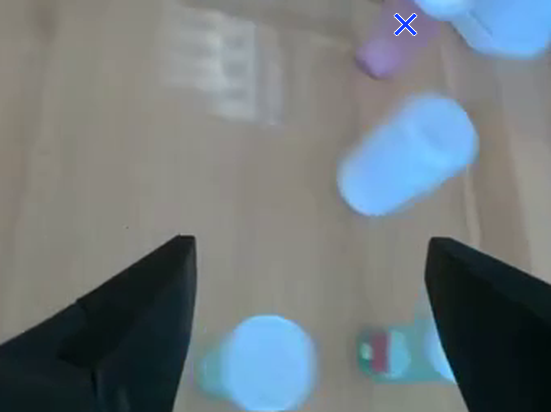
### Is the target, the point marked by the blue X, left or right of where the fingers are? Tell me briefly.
Easy: right.

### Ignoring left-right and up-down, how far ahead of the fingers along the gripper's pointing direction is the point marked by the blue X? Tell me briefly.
The point marked by the blue X: 0.153 m.

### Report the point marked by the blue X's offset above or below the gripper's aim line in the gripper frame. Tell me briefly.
Nudge it 0.039 m up.

